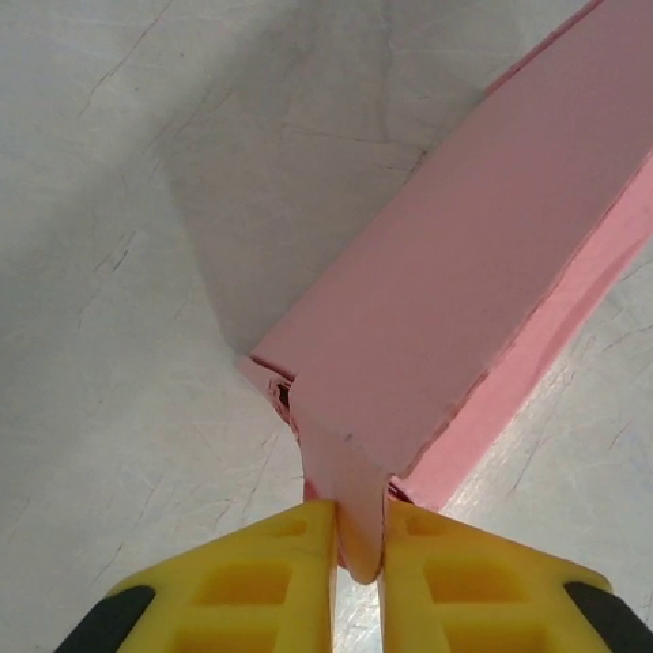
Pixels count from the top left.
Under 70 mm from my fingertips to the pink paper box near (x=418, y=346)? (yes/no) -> Yes
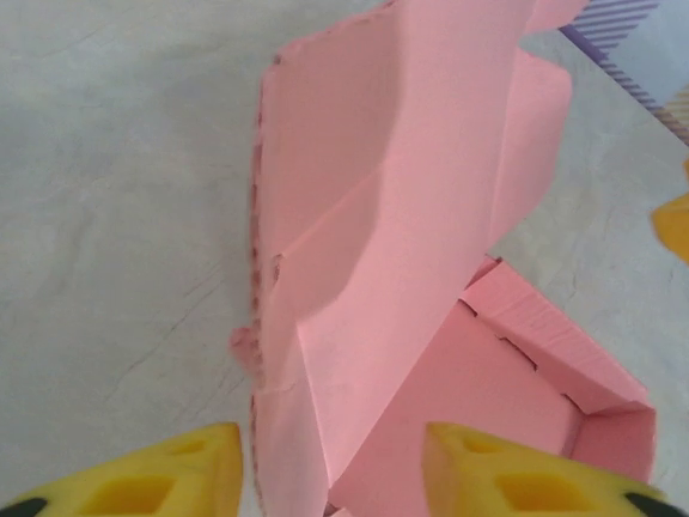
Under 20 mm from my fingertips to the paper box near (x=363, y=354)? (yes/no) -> No
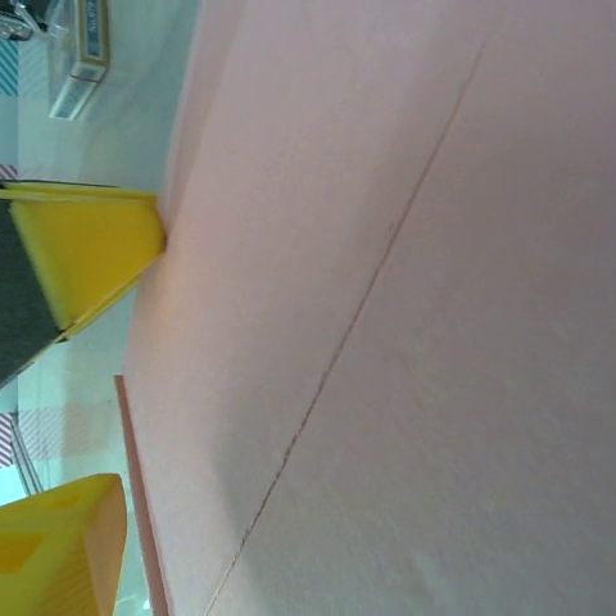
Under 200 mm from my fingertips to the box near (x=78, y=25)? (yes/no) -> No
